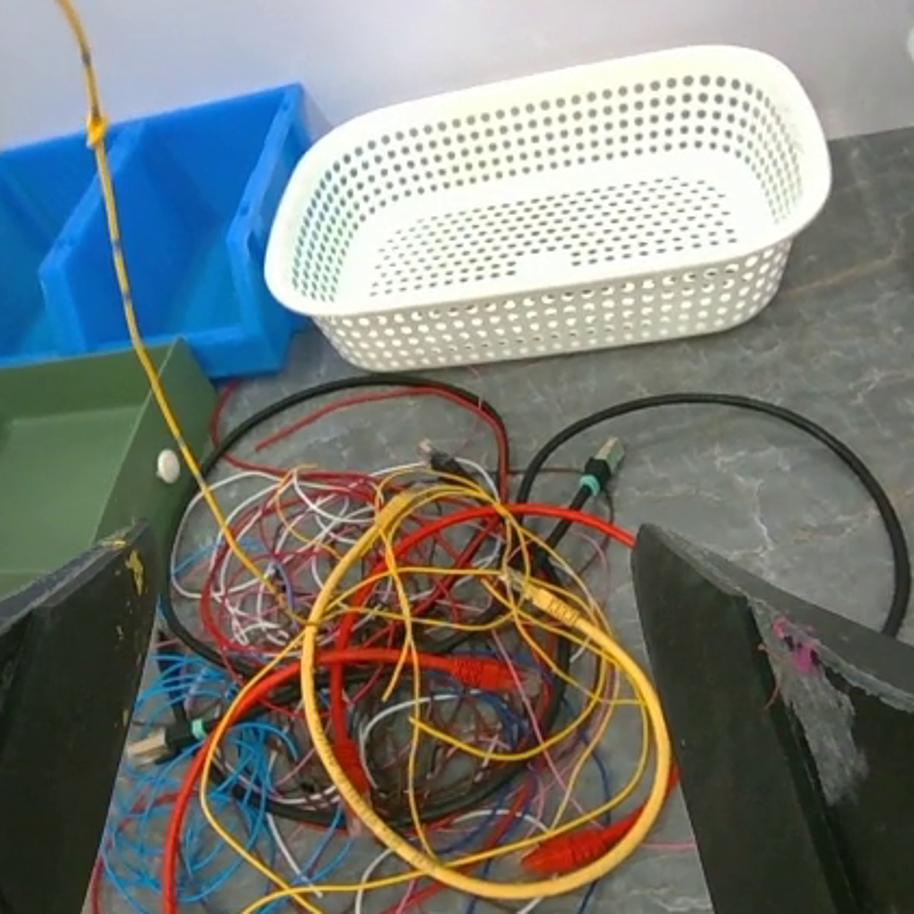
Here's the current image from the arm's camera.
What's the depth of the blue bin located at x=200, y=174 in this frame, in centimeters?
74.9
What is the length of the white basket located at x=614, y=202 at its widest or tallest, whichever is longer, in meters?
0.351
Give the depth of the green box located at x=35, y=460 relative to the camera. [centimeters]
64.3
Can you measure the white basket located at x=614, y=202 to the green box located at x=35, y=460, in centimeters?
48.4
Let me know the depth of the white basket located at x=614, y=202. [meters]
0.647
